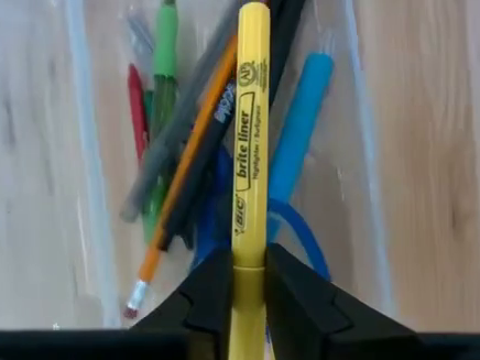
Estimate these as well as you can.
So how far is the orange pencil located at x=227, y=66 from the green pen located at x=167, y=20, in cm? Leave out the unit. 4
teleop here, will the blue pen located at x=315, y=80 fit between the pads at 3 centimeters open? yes
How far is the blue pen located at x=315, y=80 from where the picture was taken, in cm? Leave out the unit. 16
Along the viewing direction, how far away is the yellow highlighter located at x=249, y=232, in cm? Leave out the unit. 10
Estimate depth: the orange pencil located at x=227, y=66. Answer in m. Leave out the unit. 0.17
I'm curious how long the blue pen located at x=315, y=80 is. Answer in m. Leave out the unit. 0.07
